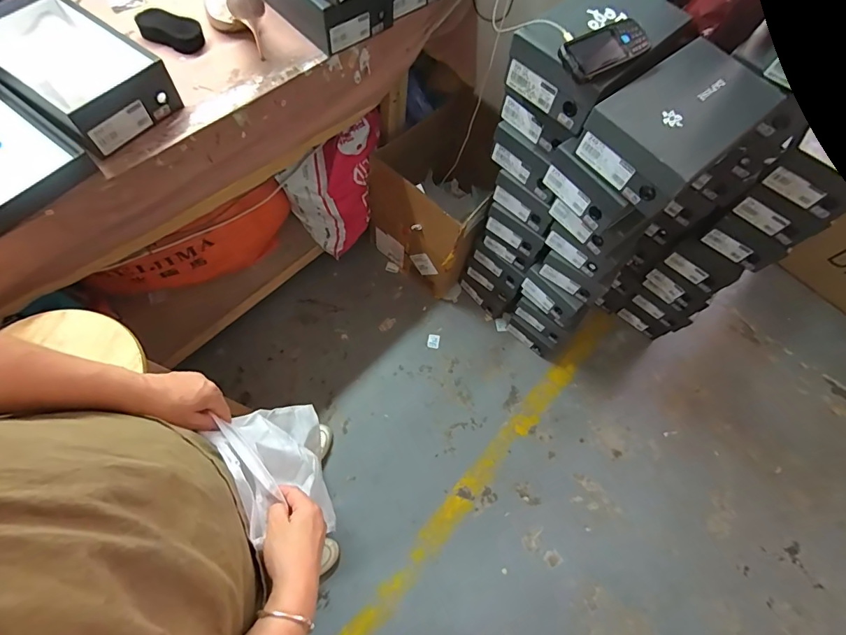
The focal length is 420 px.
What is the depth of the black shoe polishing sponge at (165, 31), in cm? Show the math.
Edges: (134, 18), (205, 42)
True size ≈ 15.0 cm
Apparent size = √((205 − 134)² + (42 − 18)²) = 75 px
Depth = focal length × true size ÷ apparent size = 420 × 15.0 ÷ 75 = 84.0 cm
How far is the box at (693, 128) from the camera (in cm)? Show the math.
Edges: (604, 178), (737, 60)
True size ≈ 30.0 cm
Apparent size = √((737 − 604)² + (178 − 60)²) = 178 px
Depth = focal length × true size ÷ apparent size = 420 × 30.0 ÷ 178 = 70.8 cm
